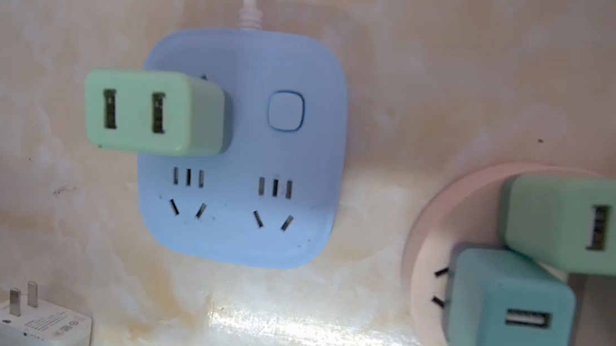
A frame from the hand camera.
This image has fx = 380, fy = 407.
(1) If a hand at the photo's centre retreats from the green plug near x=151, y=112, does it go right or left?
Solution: right
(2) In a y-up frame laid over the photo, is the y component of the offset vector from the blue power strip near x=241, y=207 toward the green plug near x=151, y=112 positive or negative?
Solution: positive
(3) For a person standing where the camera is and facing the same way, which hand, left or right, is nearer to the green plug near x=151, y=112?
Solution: left
